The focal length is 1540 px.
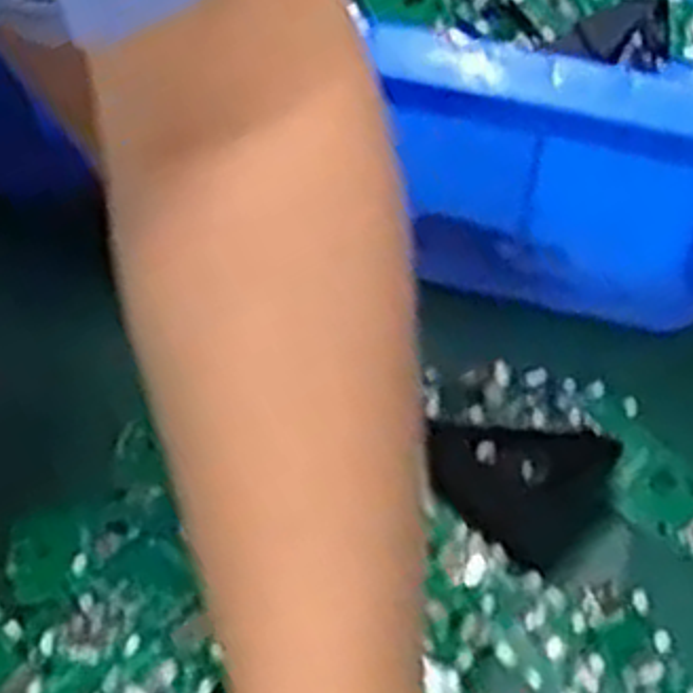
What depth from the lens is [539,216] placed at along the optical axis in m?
0.55

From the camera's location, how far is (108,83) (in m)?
0.34

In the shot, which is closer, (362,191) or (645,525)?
(362,191)

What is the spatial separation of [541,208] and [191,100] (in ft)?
0.74

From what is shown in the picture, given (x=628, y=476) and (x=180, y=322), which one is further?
(x=628, y=476)

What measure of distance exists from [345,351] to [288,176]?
0.139 ft

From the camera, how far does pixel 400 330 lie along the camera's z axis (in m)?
0.36

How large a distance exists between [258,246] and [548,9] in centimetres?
32.1

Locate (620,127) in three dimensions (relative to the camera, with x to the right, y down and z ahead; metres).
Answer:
(0.086, -0.068, 0.475)

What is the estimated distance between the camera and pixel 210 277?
351 millimetres

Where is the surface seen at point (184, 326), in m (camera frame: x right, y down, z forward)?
(-0.037, -0.005, 0.358)

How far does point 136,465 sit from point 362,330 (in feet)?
0.73

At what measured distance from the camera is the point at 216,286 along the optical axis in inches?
13.84

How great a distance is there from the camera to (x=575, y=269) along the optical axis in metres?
0.58

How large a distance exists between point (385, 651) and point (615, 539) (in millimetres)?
206

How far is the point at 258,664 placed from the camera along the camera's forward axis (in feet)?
1.20

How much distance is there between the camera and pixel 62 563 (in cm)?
53.6

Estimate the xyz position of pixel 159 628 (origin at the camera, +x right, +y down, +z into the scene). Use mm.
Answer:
(-61, 91, 511)

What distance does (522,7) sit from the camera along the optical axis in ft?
2.06

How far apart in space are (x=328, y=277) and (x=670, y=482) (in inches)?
9.61

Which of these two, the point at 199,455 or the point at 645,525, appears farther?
the point at 645,525
